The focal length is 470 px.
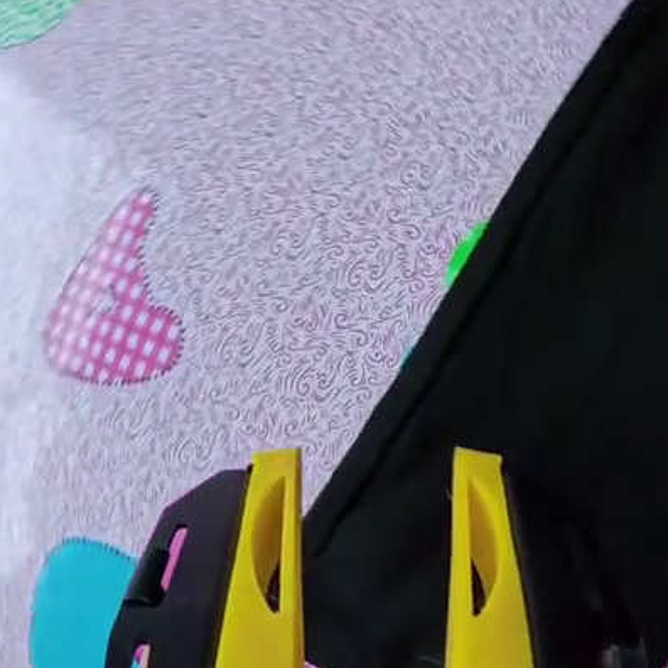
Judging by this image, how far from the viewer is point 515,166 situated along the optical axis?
0.817 feet

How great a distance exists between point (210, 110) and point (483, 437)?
9.76 inches

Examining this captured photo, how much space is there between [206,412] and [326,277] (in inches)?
3.81

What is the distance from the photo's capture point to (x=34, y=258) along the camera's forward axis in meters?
0.289

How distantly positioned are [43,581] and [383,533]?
0.777 feet

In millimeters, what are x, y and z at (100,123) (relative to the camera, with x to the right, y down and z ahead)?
(-155, -146, 293)

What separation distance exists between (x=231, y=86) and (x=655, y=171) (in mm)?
250

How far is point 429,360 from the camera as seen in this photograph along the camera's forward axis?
23.9 centimetres

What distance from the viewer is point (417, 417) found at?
23.5 cm

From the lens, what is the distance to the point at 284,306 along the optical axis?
25.7 cm

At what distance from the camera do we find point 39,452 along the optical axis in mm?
272

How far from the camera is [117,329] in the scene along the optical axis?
10.67 inches

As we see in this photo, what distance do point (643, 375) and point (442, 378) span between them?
11.1 cm

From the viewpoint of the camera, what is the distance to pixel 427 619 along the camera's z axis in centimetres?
21.8

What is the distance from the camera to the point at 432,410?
0.235 metres

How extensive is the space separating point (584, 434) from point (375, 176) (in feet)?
0.583

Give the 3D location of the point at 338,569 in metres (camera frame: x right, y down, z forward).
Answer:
(0.000, 0.123, 0.230)

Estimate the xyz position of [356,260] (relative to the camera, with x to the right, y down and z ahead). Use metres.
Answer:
(0.011, -0.039, 0.255)
